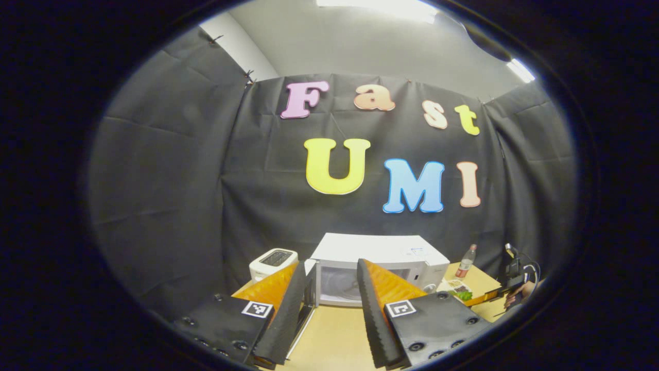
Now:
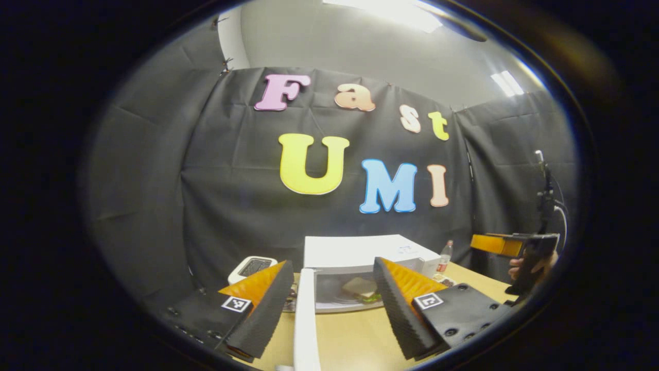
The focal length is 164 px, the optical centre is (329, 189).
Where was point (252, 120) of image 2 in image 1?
[279, 128]
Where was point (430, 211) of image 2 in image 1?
[460, 211]
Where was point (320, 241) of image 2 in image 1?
[337, 238]
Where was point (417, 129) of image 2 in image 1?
[443, 124]
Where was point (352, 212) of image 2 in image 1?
[376, 211]
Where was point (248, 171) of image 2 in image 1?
[278, 174]
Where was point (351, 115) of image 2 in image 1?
[372, 116]
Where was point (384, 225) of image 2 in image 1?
[409, 225]
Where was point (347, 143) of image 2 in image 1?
[368, 144]
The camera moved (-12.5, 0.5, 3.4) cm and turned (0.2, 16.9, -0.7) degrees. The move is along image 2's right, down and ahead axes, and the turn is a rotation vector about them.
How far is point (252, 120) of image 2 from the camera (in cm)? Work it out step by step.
Match in image 1: (279, 128)
Lens distortion: too large to triangulate
Depth by eye ≈ 71.9 cm
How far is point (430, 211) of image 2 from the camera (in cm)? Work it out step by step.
Match in image 1: (460, 211)
Lens distortion: too large to triangulate
Depth by eye ≈ 92.3 cm
